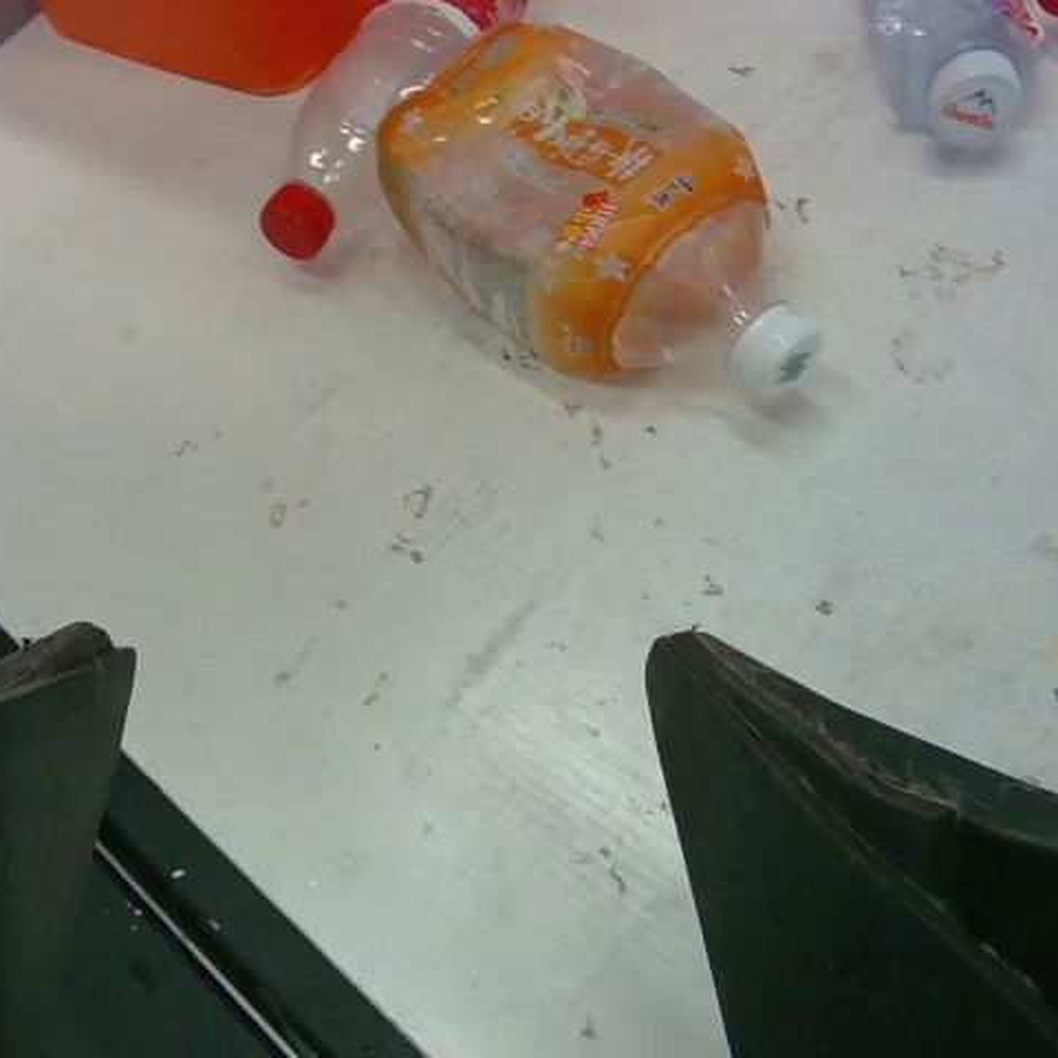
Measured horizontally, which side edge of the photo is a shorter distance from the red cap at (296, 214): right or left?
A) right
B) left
B)
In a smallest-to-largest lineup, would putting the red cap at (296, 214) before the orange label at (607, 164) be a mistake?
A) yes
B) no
B)
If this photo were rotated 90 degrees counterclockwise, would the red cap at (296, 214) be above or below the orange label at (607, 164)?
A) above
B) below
B)
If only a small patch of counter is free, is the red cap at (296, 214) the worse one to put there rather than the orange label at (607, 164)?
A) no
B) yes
A)
